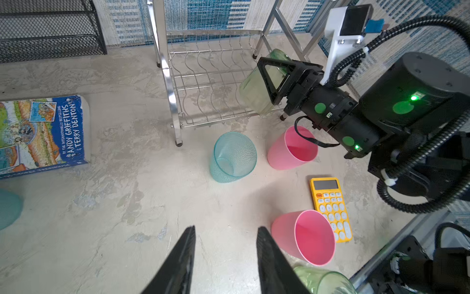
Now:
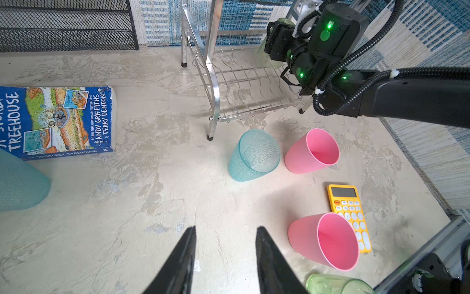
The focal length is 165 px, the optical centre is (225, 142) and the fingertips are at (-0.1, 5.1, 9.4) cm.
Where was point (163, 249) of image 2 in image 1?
[146, 258]
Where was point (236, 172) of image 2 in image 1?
[216, 175]
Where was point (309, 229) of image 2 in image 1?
[288, 226]
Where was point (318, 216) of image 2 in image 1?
[296, 213]
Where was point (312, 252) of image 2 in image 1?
[292, 248]
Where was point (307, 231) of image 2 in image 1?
[287, 228]
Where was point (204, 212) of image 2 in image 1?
[187, 217]
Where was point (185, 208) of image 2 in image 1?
[166, 215]
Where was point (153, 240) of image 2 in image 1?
[134, 250]
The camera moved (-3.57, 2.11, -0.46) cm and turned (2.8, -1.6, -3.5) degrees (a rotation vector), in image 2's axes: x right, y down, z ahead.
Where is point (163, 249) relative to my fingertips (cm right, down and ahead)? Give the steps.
Match in image 1: (146, 258)
Lens distortion: small
Without the rotation = (146, 258) rotated by (-2.8, 1.6, 3.5) degrees = (142, 264)
Shift in x = 142 - 163 = -21 px
Pixels from centre = 142 - 225 = -83 px
Depth = (focal length · move right - pixels from centre · move ahead) / shift = (165 · (-3.57) - (-83) · (-0.46)) / (-21) = (-589.05 - 38.18) / (-21) = -627.23 / (-21) = 29.9 cm
Right of the camera ≈ -11.2 cm
Down from the camera ≈ 18.3 cm
From the fingertips = (right, down, depth) - fingertips = (-11.2, 18.3, 29.9) - (-0.1, 5.1, 9.4) = (-11.1, 13.2, 20.5) cm
Is that point where the fingertips would close? no
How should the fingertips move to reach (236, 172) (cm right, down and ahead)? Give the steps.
Match in image 1: (216, 175)
Lens distortion: small
Without the rotation = (216, 175) rotated by (-2.8, 1.6, 3.5) degrees = (218, 183)
Shift in x = 218 - 236 = -18 px
Pixels from centre = 218 - 225 = -7 px
Depth = (focal length · move right - pixels from centre · move ahead) / shift = (165 · (-3.57) - (-7) · (-0.46)) / (-18) = (-589.05 - 3.22) / (-18) = -592.27 / (-18) = 32.9 cm
Right of the camera ≈ 2.2 cm
Down from the camera ≈ 5.7 cm
From the fingertips = (right, down, depth) - fingertips = (2.2, 5.7, 32.9) - (-0.1, 5.1, 9.4) = (2.3, 0.6, 23.5) cm
Is that point where the fingertips would close? no
